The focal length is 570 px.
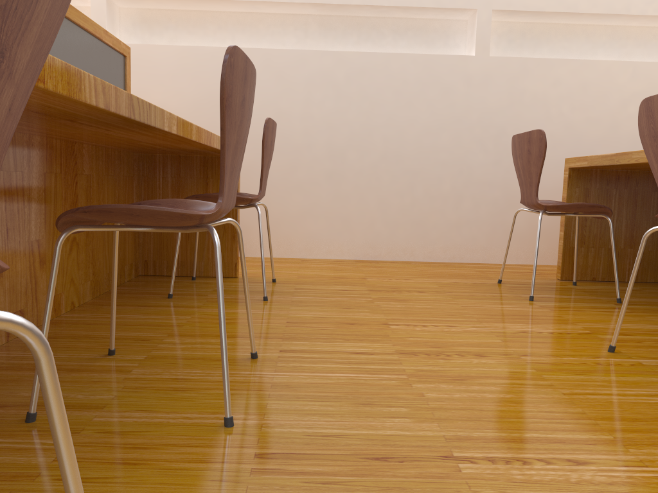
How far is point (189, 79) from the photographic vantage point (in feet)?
10.8

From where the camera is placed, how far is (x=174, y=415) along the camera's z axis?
108cm

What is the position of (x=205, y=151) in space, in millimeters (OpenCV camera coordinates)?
(-488, -376, 2258)

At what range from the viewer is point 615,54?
3515mm

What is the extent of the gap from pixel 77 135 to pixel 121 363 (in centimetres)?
65

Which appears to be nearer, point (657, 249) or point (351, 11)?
point (657, 249)

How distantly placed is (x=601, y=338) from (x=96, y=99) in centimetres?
155

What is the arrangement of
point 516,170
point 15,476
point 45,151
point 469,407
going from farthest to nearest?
1. point 516,170
2. point 45,151
3. point 469,407
4. point 15,476

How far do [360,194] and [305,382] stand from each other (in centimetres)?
219

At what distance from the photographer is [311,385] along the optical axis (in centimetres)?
126

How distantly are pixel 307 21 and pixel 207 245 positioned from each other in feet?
5.46

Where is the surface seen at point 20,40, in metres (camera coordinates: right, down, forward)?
(-0.17, -0.12, 0.32)

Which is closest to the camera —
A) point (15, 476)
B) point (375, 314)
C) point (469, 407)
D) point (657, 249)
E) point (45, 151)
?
point (15, 476)

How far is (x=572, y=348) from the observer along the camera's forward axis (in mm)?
1616

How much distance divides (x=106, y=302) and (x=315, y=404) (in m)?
1.17

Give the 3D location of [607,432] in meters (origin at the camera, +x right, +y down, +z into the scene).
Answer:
(0.52, 0.35, 1.06)

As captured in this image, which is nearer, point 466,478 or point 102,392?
point 466,478

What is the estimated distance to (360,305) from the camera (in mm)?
2108

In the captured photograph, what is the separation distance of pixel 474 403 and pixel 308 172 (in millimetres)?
2331

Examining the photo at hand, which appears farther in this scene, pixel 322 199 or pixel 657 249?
pixel 322 199

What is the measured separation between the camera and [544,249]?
3.42 m

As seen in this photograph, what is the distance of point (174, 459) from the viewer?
909 mm

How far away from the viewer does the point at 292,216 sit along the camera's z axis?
3.37 metres
